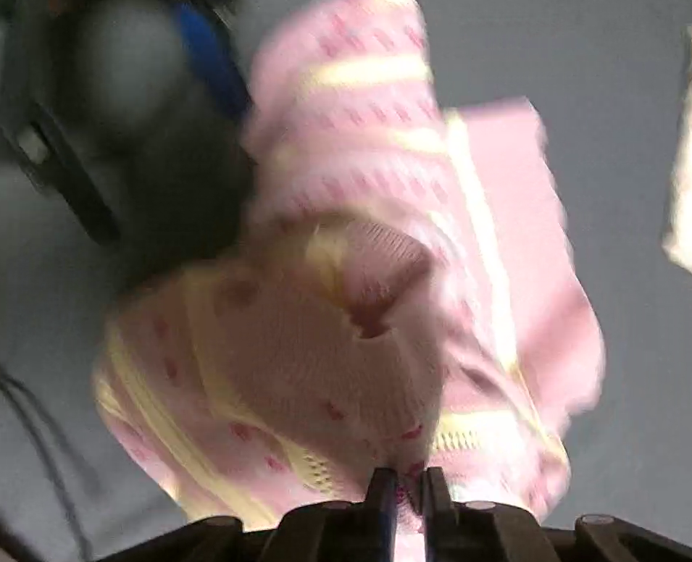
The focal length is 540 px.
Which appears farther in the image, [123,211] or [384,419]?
[123,211]

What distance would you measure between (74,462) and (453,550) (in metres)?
0.218

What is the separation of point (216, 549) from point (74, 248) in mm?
203

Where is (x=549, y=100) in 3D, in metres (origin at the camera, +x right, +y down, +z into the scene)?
(0.127, -0.120, 0.313)

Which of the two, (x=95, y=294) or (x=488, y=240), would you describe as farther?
(x=488, y=240)

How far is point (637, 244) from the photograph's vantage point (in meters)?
0.339

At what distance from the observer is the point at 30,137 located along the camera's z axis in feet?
0.448

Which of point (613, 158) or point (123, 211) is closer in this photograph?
point (123, 211)

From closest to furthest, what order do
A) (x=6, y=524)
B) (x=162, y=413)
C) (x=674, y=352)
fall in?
1. (x=162, y=413)
2. (x=6, y=524)
3. (x=674, y=352)

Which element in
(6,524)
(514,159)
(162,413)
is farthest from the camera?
(514,159)

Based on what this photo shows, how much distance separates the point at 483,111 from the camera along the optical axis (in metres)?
0.296

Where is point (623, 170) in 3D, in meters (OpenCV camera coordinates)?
(0.191, -0.083, 0.334)

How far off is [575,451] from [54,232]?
34.5 cm

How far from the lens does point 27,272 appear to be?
0.743 ft

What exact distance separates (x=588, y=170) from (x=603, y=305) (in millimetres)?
93

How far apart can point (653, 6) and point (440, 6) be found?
20.7 centimetres

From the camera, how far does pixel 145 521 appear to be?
24.2 cm

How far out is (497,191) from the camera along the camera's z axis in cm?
28.8

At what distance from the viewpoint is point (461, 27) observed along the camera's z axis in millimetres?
292

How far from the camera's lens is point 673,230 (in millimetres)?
350

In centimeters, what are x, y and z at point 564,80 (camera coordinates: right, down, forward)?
(14.0, -13.8, 31.6)

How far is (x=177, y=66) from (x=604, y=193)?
0.905 feet

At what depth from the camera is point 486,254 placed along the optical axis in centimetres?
28.6
